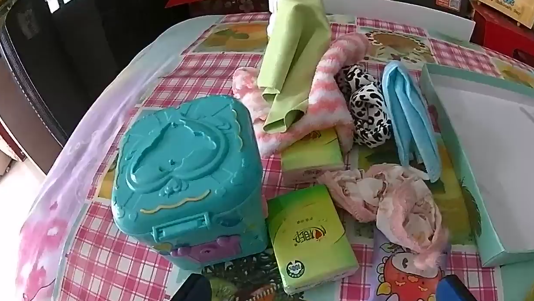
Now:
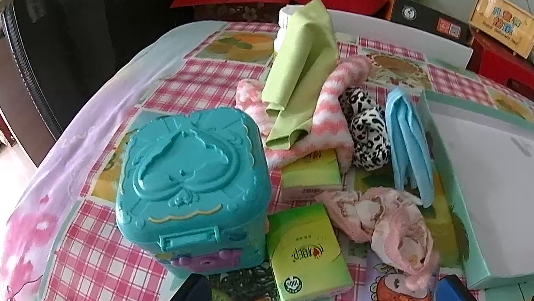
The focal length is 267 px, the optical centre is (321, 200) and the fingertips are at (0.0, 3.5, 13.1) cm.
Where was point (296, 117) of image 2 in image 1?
[292, 99]
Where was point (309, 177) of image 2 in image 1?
[309, 158]
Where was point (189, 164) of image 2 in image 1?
[178, 153]
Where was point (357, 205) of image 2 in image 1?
[358, 183]
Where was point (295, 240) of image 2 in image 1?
[296, 223]
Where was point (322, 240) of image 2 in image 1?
[324, 222]
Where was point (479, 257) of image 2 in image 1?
[491, 232]
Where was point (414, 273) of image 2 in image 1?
[422, 252]
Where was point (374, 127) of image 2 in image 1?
[373, 102]
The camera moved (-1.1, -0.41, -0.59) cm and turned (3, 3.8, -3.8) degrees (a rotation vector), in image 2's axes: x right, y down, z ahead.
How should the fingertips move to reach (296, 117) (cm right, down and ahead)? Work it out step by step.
Same point in image 1: (292, 99)
Lens distortion: small
With the camera's turn undone = (292, 99) rotated by (-3, -3.8, 3.8) degrees = (281, 112)
Shift in x = 281 - 296 = -15 px
Pixels from centre = 281 - 321 = -40 px
Depth = (focal length * move right - pixels from centre * move ahead) / shift = (267 * (-1.1) - (-40) * (-0.59)) / (-15) = (-293.7 - 23.6) / (-15) = -317.3 / (-15) = 21.2 cm
Right of the camera ~ -2.1 cm
Down from the camera ~ -6.9 cm
Offset = (right, down, depth) - fingertips = (-2.1, -6.9, 21.2) - (0.0, 3.5, 13.1) = (-2.1, -10.4, 8.1) cm
Between the fingers? no
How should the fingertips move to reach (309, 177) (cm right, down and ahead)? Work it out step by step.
Same point in image 1: (309, 158)
Lens distortion: small
With the camera's turn undone = (309, 158) rotated by (-3, -3.8, 3.8) degrees = (294, 171)
Shift in x = 294 - 309 = -15 px
Pixels from centre = 294 - 321 = -27 px
Depth = (focal length * move right - pixels from centre * move ahead) / shift = (267 * (-1.1) - (-27) * (-0.59)) / (-15) = (-293.7 - 15.93) / (-15) = -309.63 / (-15) = 20.6 cm
Right of the camera = (x - centre x) * depth / focal length = (309 - 321) * 20.6 / 267 = -0.9 cm
Down from the camera = (y - centre y) * depth / focal length = (177 - 200) * 20.6 / 267 = -1.8 cm
Offset = (right, down, depth) - fingertips = (-0.9, -1.8, 20.6) - (0.0, 3.5, 13.1) = (-0.9, -5.3, 7.5) cm
Between the fingers? no
